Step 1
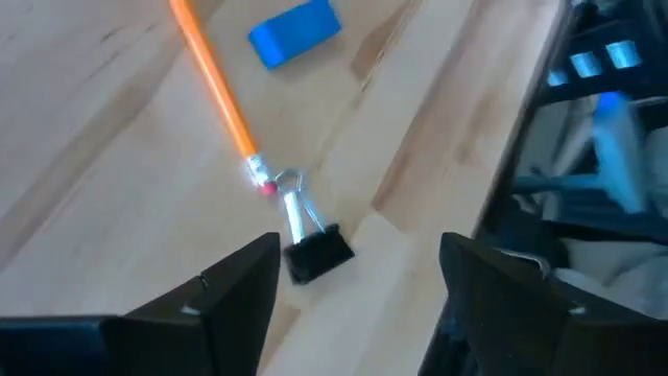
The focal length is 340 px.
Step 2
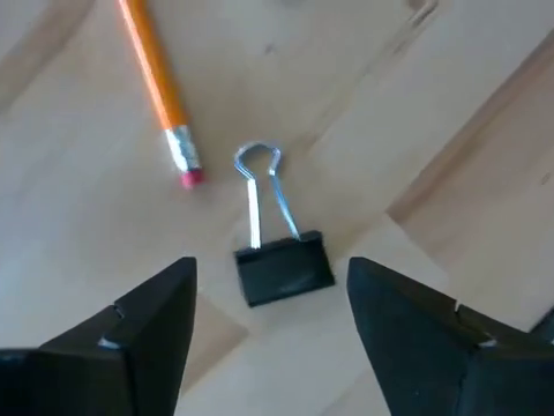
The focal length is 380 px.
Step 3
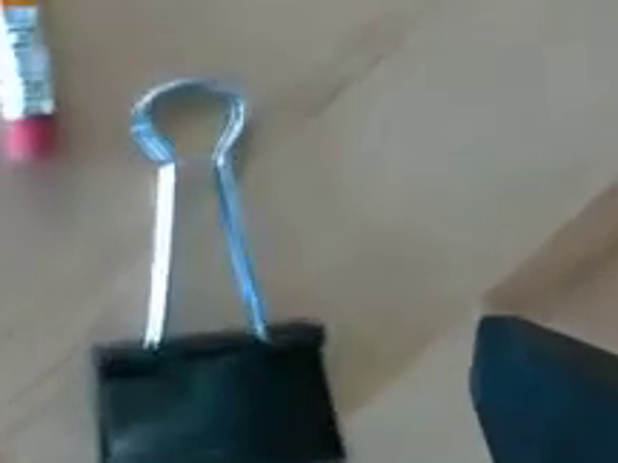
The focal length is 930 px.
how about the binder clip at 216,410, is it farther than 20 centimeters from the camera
no

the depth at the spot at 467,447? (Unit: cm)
16.2 centimeters

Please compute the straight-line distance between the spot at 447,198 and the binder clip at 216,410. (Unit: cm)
5.1 centimeters

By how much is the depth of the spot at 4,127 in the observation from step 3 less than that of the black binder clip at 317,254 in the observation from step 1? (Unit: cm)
4.9 centimeters

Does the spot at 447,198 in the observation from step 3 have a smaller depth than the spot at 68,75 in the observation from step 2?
no

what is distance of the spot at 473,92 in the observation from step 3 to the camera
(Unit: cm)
15.2 centimeters

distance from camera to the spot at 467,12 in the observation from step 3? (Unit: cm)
14.9 centimeters

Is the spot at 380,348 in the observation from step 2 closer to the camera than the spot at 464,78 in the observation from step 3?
yes

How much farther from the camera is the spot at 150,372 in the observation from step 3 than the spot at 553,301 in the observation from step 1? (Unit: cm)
6.9 centimeters

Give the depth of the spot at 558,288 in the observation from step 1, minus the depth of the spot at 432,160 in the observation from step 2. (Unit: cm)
-8.7 centimeters

